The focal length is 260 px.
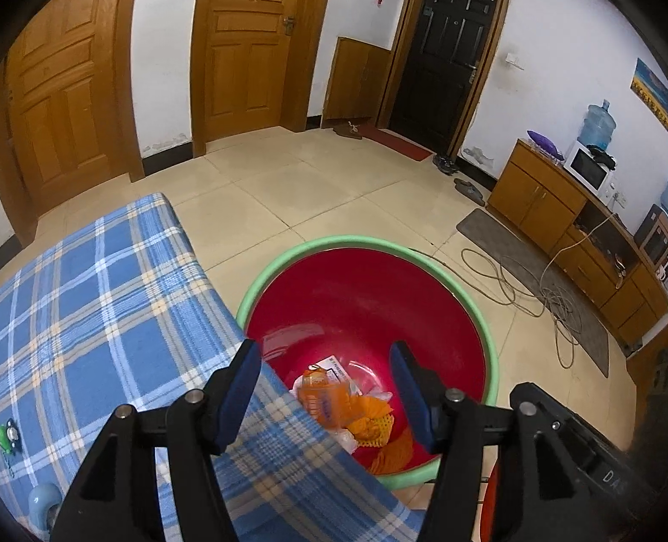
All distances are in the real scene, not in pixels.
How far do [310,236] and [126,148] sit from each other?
4.127 feet

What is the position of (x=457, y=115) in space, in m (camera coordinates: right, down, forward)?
(1.135, -1.425, 1.890)

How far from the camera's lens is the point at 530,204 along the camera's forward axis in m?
1.31

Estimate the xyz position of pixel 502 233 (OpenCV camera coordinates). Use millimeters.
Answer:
(1108, -250, 1454)

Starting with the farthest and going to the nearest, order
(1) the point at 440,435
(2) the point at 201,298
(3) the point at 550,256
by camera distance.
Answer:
(3) the point at 550,256 → (2) the point at 201,298 → (1) the point at 440,435

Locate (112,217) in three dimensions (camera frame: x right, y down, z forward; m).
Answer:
(-0.269, -0.068, 0.230)

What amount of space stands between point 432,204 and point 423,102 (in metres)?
1.40

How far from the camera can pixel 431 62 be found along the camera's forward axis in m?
1.78

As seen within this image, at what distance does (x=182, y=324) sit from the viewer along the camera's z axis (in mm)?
169

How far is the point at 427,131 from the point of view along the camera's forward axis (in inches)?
86.98

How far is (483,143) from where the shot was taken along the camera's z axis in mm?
1793

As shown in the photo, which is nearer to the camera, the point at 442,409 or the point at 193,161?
the point at 442,409

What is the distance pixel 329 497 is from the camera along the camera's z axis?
11.0 cm

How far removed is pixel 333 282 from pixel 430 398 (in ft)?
0.78

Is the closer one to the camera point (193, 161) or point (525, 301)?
point (525, 301)

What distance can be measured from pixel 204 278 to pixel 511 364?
108.4 cm

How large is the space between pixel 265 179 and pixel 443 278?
1.31 m

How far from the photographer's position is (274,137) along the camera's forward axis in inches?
71.40

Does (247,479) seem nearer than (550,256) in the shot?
Yes

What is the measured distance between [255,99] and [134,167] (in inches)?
41.92

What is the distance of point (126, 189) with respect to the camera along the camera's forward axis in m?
1.14

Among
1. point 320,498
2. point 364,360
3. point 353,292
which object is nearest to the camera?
point 320,498

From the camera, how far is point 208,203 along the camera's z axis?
3.763 ft
